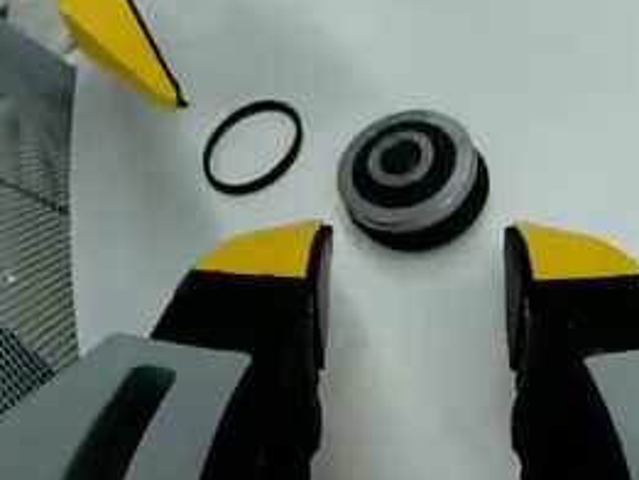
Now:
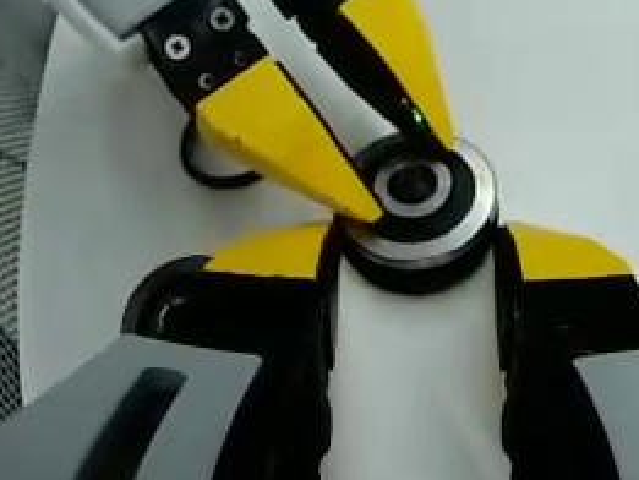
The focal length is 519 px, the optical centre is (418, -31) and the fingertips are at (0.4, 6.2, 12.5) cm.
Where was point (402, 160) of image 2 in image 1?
[391, 138]
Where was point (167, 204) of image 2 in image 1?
[200, 218]
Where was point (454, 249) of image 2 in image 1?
[444, 209]
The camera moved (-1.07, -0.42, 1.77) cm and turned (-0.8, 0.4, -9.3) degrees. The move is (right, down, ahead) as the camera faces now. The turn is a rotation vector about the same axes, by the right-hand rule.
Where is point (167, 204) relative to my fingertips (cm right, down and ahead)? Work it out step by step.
Same point in image 1: (200, 218)
Lens distortion: too large to triangulate
Depth by eye ≈ 14.4 cm
Right of the camera ≈ -8.3 cm
Down from the camera ≈ 7.8 cm
Offset = (right, down, depth) − fingertips = (-8.3, 7.8, 14.4) − (0.4, 6.2, 12.5) = (-8.7, 1.6, 1.9) cm
Between the fingers? no
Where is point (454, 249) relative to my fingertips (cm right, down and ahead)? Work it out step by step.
Same point in image 1: (444, 209)
Lens distortion: too large to triangulate
Depth by eye ≈ 11.0 cm
Right of the camera ≈ 0.9 cm
Down from the camera ≈ 6.6 cm
Offset = (right, down, depth) − fingertips = (0.9, 6.6, 11.0) − (0.4, 6.2, 12.5) = (0.5, 0.4, -1.5) cm
Between the fingers? yes
